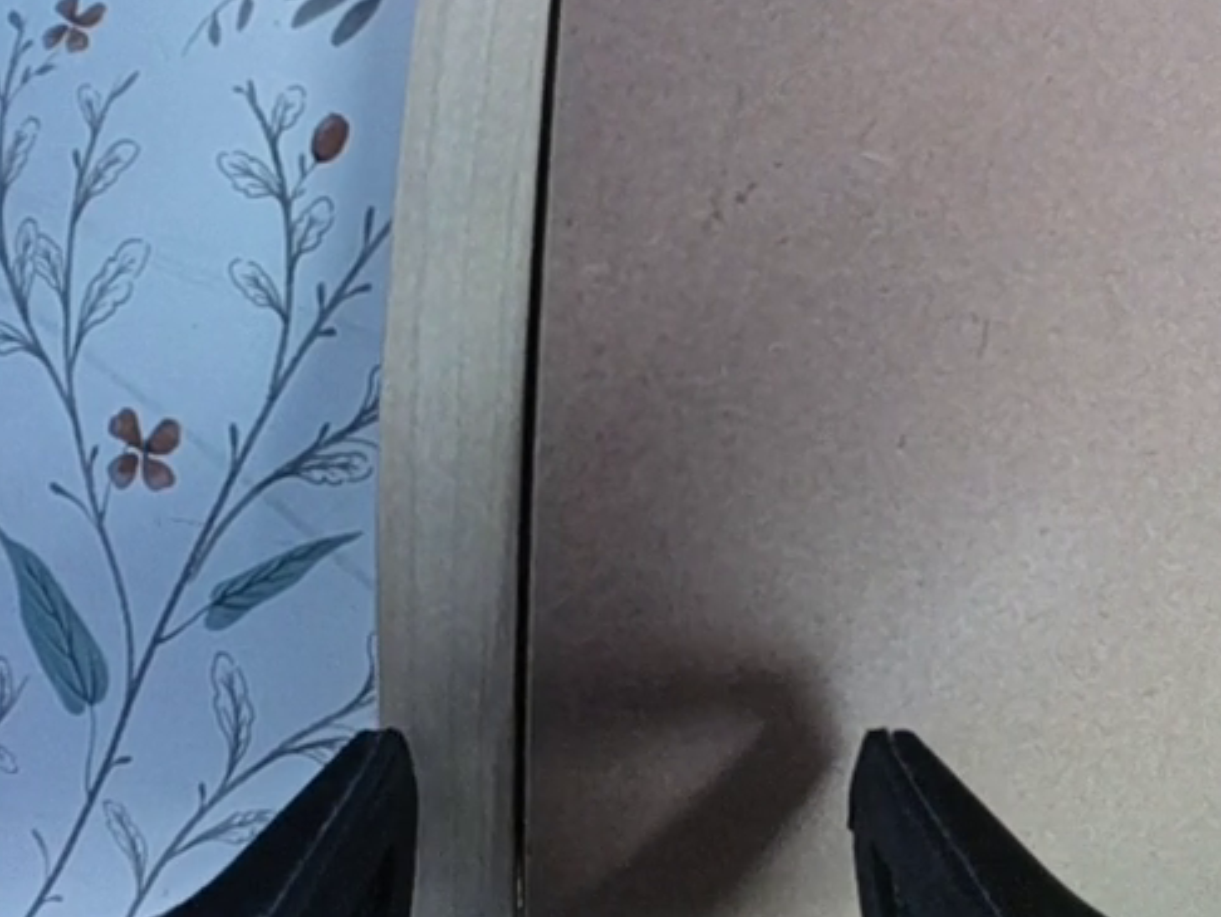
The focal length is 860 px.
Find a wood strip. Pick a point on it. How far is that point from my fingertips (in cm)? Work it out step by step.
Where the fingertips would meet: at (636, 775), depth ≈ 9.4 cm
Wood strip: at (471, 141), depth ≈ 11.3 cm
Forward = object depth - fingertip depth = 11.3 - 9.4 = 1.9 cm
Right of the fingertips ≈ -2.2 cm
Down from the fingertips ≈ -7.9 cm
Total distance = √(forward² + right² + down²) = √(1.9² + (-2.2)² + (-7.9)²) = 8.4 cm
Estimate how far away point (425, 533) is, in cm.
10.7
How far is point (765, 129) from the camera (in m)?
0.12
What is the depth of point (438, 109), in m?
0.11
